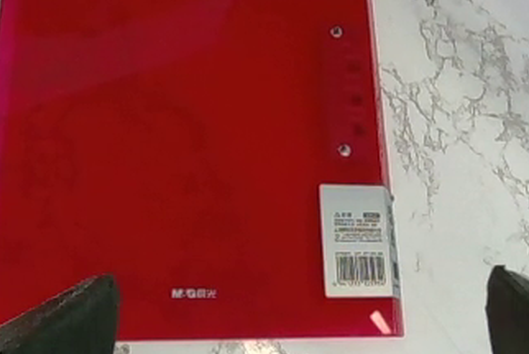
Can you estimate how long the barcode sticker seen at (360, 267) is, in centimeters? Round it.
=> roughly 7 centimeters
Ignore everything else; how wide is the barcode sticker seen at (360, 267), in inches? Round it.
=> roughly 2 inches
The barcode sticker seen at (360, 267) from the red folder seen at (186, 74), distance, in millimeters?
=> roughly 161 millimeters
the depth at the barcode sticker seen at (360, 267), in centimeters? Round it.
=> roughly 39 centimeters
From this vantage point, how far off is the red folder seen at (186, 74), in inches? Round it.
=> roughly 16 inches
